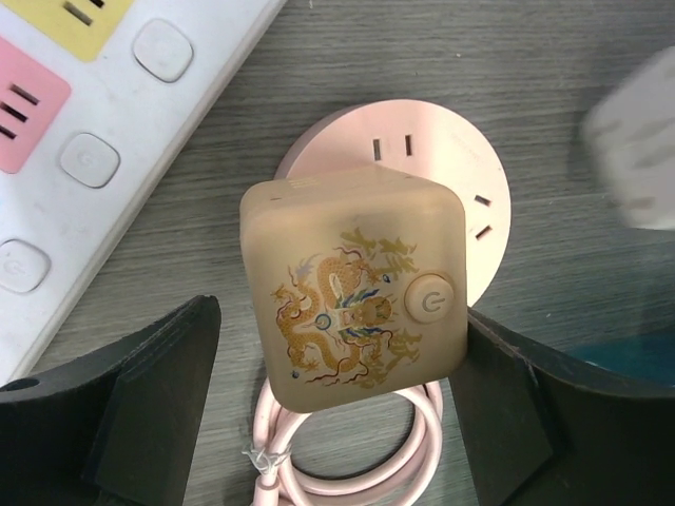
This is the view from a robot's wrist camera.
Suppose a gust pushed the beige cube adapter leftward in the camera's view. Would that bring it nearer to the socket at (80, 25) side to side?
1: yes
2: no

1

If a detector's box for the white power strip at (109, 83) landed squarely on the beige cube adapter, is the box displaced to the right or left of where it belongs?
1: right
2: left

1

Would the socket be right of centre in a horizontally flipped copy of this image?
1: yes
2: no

1

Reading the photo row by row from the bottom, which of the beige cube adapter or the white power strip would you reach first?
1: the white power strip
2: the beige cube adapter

2

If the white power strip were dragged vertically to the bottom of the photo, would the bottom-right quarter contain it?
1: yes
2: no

2

